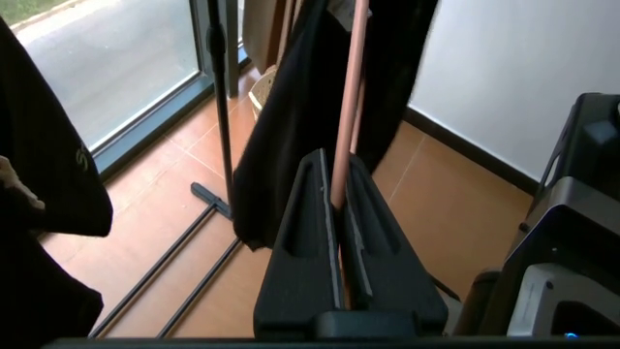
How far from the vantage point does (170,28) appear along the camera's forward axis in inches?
47.50

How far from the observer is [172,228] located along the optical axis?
1130mm

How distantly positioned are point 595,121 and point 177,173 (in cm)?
122.1

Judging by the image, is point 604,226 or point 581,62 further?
point 581,62

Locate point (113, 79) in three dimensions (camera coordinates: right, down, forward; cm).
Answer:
(-70.9, -34.8, 114.6)

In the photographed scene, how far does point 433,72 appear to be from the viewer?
1.30m

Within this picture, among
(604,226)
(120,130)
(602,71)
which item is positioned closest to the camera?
(604,226)

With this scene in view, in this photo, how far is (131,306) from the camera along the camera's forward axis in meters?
0.98

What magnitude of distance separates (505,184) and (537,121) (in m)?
0.36

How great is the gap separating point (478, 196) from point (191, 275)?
48.67 inches

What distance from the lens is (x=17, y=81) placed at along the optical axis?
0.35 metres

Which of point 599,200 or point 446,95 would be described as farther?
point 446,95

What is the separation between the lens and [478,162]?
148.3cm

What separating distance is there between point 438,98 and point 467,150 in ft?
0.99

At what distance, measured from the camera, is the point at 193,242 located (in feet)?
3.66

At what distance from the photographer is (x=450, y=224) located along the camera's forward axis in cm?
131.6

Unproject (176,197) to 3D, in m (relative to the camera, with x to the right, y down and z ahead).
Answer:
(-0.494, 0.089, 1.189)

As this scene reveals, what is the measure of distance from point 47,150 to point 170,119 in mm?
983

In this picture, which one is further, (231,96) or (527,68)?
(231,96)

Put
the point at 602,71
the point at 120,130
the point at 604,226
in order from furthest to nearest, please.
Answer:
the point at 120,130, the point at 602,71, the point at 604,226

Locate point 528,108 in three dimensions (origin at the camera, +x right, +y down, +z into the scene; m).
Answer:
(0.844, -0.250, 1.188)

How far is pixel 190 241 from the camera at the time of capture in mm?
1113

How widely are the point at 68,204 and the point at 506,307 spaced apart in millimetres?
565
